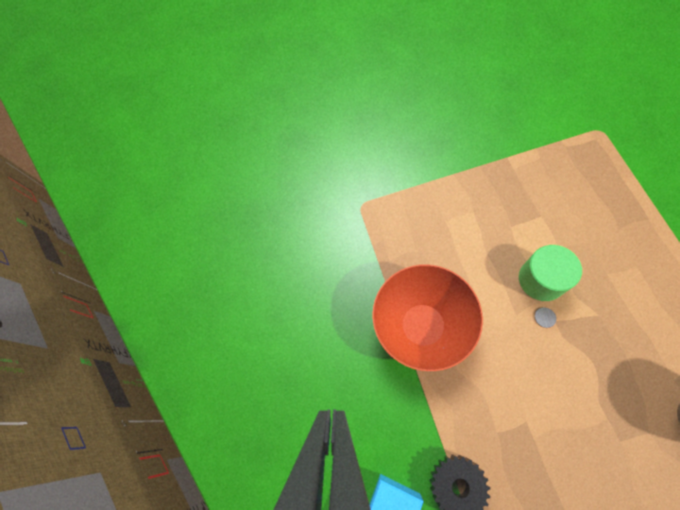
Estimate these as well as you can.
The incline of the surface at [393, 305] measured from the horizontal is 51 degrees.
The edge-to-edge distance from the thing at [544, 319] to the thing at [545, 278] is 6 mm.
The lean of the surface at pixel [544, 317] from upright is 90 degrees.
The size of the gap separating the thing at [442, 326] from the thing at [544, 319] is 66 mm.
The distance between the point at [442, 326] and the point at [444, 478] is 124 mm.
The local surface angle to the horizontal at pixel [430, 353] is 48 degrees.
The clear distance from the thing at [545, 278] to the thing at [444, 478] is 154 mm.
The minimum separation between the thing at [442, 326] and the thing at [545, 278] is 55 mm.
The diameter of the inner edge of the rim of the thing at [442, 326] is 89 mm.
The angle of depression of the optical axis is 68 degrees.
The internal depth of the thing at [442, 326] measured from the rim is 39 mm.
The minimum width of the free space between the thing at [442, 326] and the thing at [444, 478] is 68 mm.
